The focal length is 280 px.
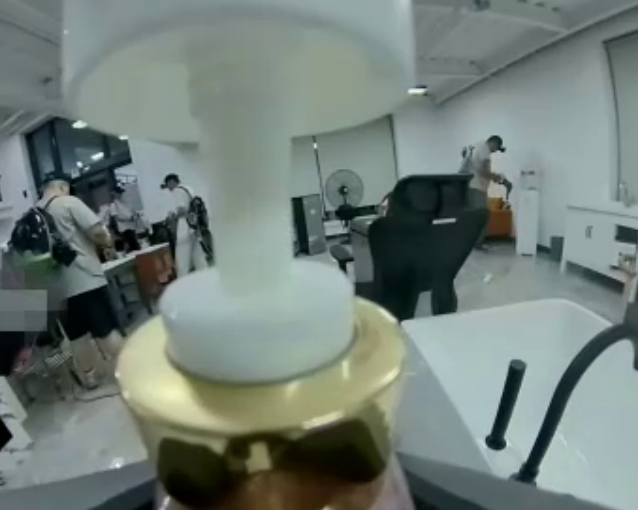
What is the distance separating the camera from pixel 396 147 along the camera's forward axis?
601.5 cm

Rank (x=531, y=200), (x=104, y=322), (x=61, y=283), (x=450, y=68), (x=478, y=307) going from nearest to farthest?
(x=61, y=283) → (x=104, y=322) → (x=478, y=307) → (x=531, y=200) → (x=450, y=68)

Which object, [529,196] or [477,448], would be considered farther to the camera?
[529,196]

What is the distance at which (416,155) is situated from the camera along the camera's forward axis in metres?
6.027

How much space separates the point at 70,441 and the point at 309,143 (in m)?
6.004

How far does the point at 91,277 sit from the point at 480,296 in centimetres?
317.0

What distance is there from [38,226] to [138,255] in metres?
2.192

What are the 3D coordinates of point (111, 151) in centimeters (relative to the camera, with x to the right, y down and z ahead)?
(-456.6, -256.2, 551.0)

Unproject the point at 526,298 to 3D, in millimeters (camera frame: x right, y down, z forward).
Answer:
(1858, 312, 2283)

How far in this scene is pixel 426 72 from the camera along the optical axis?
13.546ft

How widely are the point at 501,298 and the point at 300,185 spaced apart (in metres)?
4.536

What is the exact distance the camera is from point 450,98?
210.21 inches

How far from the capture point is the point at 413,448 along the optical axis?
0.466 meters

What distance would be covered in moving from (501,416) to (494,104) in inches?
207.64

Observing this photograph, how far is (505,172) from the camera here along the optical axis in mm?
4231

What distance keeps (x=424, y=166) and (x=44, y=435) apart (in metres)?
7.066

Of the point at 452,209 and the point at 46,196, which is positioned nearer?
the point at 452,209

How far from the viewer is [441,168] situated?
6.029 metres

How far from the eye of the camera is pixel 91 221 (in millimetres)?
1609

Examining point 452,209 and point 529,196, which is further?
point 529,196

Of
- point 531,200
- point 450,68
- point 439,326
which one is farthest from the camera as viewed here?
point 450,68

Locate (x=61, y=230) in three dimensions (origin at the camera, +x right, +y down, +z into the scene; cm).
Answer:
(-165.9, -24.1, 145.8)

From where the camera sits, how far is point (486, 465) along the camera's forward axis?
15.69 inches
